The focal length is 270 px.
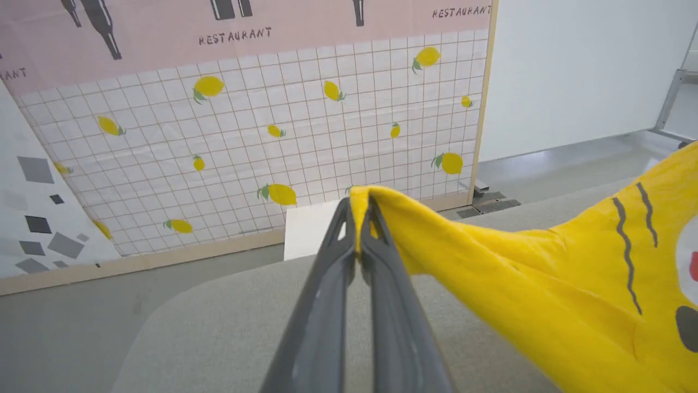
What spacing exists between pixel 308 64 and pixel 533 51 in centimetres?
86.0

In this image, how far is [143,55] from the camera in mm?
617

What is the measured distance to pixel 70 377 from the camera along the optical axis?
63.2cm

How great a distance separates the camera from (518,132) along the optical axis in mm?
1130

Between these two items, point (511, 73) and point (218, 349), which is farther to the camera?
point (511, 73)

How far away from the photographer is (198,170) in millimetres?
778

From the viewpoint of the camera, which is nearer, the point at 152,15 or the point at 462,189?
the point at 152,15

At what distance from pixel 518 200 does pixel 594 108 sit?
0.600 m

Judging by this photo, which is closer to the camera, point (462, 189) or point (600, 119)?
point (462, 189)

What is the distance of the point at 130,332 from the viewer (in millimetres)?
732

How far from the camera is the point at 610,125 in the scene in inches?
47.45

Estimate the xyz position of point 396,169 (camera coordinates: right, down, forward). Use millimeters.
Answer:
(169, -56, 898)

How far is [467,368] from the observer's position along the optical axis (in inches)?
9.45

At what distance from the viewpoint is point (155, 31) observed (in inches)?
23.64

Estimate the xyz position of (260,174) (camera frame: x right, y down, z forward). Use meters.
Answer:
(-0.263, -0.036, 0.820)

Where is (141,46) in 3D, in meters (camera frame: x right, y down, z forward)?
(-0.478, -0.326, 0.607)

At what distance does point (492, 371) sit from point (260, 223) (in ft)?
2.616

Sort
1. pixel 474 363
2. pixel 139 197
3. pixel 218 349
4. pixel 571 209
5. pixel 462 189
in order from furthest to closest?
1. pixel 462 189
2. pixel 139 197
3. pixel 571 209
4. pixel 218 349
5. pixel 474 363

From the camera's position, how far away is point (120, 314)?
2.583ft

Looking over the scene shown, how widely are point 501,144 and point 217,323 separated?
1216 mm

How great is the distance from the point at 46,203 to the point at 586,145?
7.262 feet

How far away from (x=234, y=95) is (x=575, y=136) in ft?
4.726

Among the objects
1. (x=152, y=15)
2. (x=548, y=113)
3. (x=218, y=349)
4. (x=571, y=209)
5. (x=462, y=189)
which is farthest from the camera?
(x=548, y=113)
